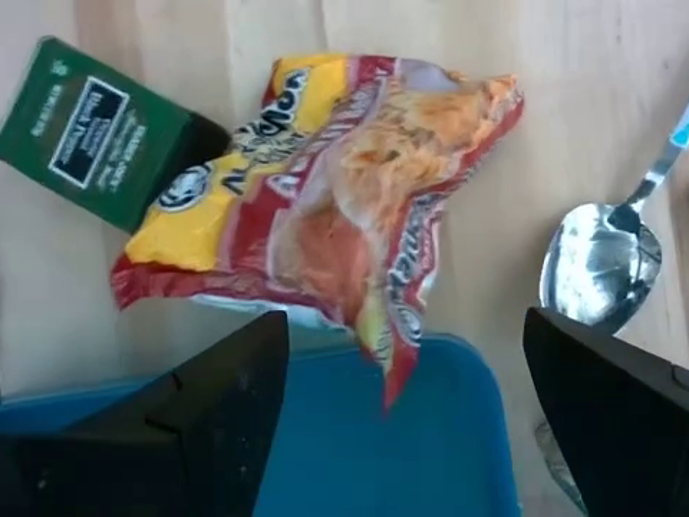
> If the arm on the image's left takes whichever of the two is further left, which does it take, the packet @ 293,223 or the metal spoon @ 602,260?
The packet
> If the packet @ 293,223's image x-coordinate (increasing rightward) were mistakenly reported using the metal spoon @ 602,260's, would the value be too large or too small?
Too large
